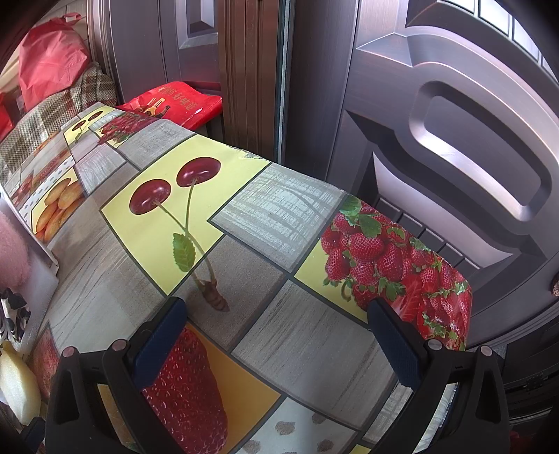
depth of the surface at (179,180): 16.1 cm.
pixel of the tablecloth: (307,342)
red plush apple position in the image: No red plush apple in view.
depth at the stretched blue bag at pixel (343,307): Not in this picture.
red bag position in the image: (174,104)
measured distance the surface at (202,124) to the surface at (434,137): 50.5 cm.
